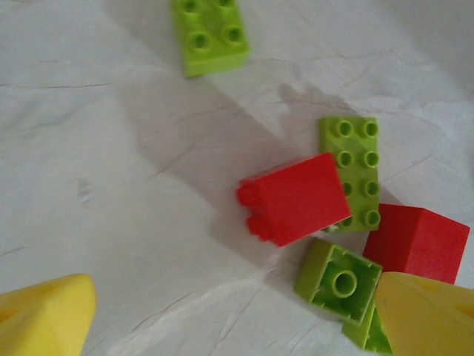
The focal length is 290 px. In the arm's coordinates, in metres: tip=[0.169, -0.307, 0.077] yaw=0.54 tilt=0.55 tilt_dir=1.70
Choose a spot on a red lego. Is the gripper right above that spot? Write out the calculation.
Red lego: pixel (295, 199)
Going straight down, the gripper lands at: (207, 252)
Error right in the picture ≈ 0.034 m
Error up in the picture ≈ 0.027 m
Picture right, in the arm's axes = (cos(yaw), sin(yaw)) = (cos(0.54), sin(0.54)) = (0.858, 0.514)
Picture up, in the arm's axes = (-sin(yaw), cos(yaw)) = (-0.514, 0.858)
Move = error right * picture right + error up * picture up = 0.034 * (0.858, 0.514) + 0.027 * (-0.514, 0.858) = (0.015, 0.041) m
Target = tip + move = (0.169, -0.307) + (0.015, 0.041) = (0.184, -0.266) m
Length of the move = sqrt(0.015^2 + 0.041^2) = 0.044 m
Lined up (within 0.02 m)? 0.044 >= 0.02, so no
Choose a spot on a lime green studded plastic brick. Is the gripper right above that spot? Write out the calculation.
Lime green studded plastic brick: pixel (208, 25)
Going straight down, the gripper lands at: (207, 252)
Error right in the picture ≈ -0.003 m
Error up in the picture ≈ 0.106 m
Picture right, in the arm's axes = (cos(yaw), sin(yaw)) = (cos(0.54), sin(0.54)) = (0.858, 0.514)
Picture up, in the arm's axes = (-sin(yaw), cos(yaw)) = (-0.514, 0.858)
Move = error right * picture right + error up * picture up = -0.003 * (0.858, 0.514) + 0.106 * (-0.514, 0.858) = (-0.057, 0.089) m
Target = tip + move = (0.169, -0.307) + (-0.057, 0.089) = (0.112, -0.218) m
Length of the move = sqrt((-0.057)^2 + 0.089^2) = 0.106 m
Lined up (within 0.02 m)? 0.106 >= 0.02, so no
